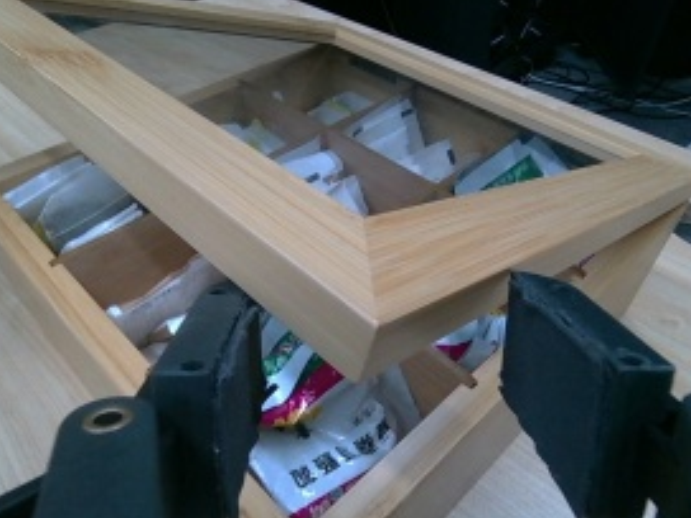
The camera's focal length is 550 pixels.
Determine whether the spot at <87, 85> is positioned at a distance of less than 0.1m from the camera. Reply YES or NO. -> NO
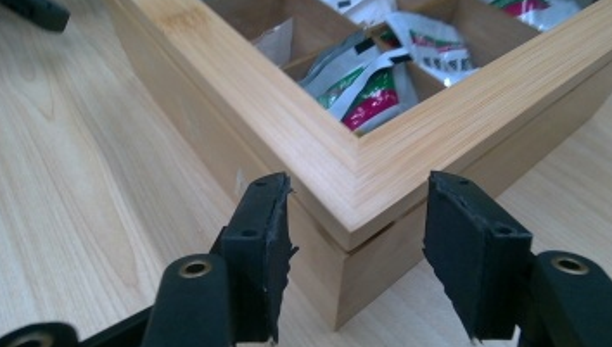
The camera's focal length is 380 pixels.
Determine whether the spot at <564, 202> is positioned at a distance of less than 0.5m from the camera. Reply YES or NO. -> YES
